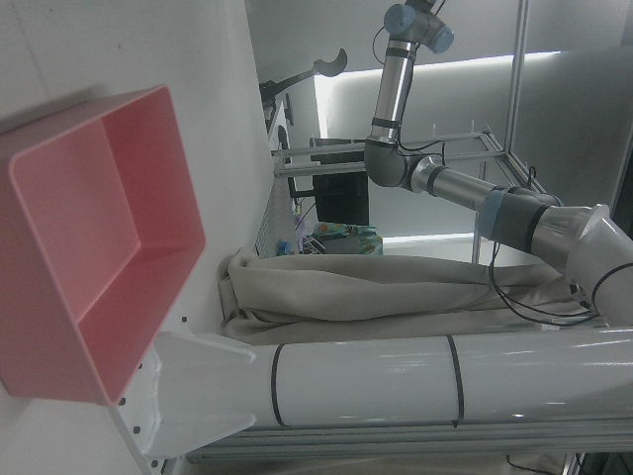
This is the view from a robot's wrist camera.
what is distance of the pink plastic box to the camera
It's about 59.4 cm away.
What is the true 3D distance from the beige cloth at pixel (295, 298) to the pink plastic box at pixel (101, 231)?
About 51.0 cm, straight-line.
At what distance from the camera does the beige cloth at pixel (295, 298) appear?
I'd estimate 102.5 cm.
